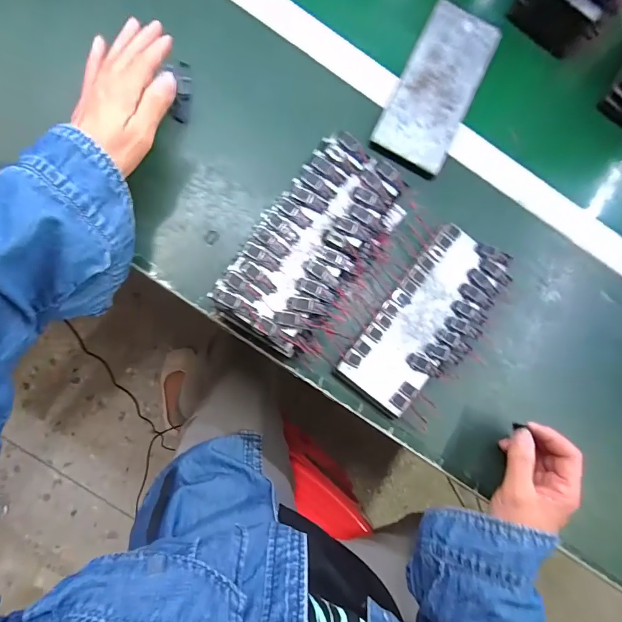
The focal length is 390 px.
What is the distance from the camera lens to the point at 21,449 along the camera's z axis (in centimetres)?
93.3

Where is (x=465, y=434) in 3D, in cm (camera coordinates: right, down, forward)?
(16.1, 13.4, 41.6)

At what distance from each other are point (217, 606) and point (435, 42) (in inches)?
23.10

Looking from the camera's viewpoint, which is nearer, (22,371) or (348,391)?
(348,391)

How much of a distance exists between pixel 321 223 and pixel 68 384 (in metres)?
0.925

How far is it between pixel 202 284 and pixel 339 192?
160 mm

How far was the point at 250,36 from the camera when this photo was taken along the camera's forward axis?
0.494 m

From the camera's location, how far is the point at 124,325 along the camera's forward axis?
1054 mm

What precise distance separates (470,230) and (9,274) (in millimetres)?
603

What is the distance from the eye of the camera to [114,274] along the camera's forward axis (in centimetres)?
36.6

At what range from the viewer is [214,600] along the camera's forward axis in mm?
208

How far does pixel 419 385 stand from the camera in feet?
1.329

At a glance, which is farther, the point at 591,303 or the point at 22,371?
the point at 22,371

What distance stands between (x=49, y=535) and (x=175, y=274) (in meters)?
0.982

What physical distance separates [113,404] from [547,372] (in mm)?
966

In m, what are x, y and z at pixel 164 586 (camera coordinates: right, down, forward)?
(-0.084, 0.157, 0.199)

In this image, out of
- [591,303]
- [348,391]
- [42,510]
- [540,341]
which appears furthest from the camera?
[42,510]

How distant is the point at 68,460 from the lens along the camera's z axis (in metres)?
0.942

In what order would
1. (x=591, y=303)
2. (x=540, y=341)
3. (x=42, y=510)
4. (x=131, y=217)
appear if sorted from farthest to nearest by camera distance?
1. (x=42, y=510)
2. (x=540, y=341)
3. (x=591, y=303)
4. (x=131, y=217)

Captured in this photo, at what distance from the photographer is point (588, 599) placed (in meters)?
1.095

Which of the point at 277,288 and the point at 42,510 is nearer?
the point at 277,288

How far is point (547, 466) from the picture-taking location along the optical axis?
0.383 m

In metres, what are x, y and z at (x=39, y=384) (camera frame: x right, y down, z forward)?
(-0.714, 0.197, 0.959)
